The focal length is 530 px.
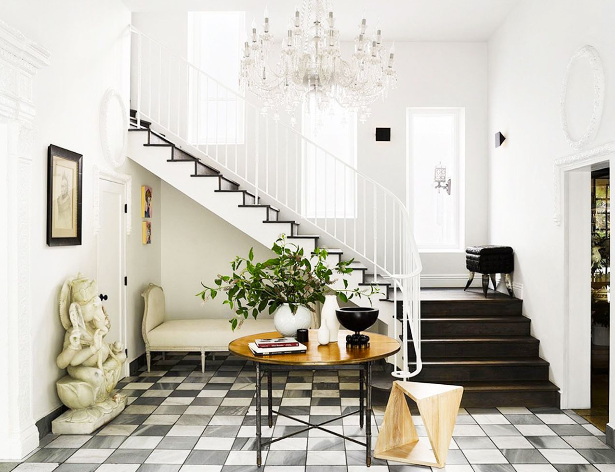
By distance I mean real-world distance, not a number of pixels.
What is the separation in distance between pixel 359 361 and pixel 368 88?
2.09 m

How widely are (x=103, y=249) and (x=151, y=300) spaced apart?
3.65 ft

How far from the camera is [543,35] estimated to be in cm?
507

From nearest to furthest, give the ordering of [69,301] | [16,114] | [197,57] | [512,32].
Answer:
[16,114], [69,301], [512,32], [197,57]

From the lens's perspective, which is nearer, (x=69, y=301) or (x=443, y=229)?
(x=69, y=301)

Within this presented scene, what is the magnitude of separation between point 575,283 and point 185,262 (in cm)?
465

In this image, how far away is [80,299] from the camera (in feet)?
14.0

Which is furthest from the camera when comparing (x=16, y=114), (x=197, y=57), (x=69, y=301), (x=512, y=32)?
(x=197, y=57)

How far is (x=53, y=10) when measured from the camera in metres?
4.16

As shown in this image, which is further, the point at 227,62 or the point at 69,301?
the point at 227,62

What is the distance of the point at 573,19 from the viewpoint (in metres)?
4.42

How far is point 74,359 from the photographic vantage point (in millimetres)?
4151

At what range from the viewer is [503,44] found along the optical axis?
632 cm

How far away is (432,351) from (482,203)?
269 centimetres

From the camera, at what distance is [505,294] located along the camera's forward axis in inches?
237

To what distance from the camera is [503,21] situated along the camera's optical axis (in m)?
6.29

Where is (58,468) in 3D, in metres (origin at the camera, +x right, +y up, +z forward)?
(-1.63, -1.53, 3.47)

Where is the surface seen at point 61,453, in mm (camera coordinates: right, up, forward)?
(-1729, -1529, 3709)

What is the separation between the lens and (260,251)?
7.04m

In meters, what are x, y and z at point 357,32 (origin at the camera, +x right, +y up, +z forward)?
(0.64, 2.59, 6.67)

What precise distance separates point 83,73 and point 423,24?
4008 mm

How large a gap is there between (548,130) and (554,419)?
8.47 feet

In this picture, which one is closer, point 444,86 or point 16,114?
point 16,114
